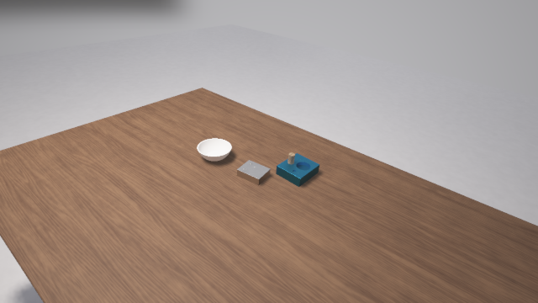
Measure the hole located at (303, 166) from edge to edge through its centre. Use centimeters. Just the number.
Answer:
4.6
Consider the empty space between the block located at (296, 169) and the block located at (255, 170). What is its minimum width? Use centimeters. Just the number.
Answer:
2.0
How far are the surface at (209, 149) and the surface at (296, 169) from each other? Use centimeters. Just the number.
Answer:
31.1
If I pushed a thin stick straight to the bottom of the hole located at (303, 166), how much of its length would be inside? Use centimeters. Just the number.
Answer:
1.2
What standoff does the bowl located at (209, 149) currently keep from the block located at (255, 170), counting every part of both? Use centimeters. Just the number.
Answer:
6.7
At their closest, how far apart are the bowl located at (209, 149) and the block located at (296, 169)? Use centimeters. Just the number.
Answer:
16.2
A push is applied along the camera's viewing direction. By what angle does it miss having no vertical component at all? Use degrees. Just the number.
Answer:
33
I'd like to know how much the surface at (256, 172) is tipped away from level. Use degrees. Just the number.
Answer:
1
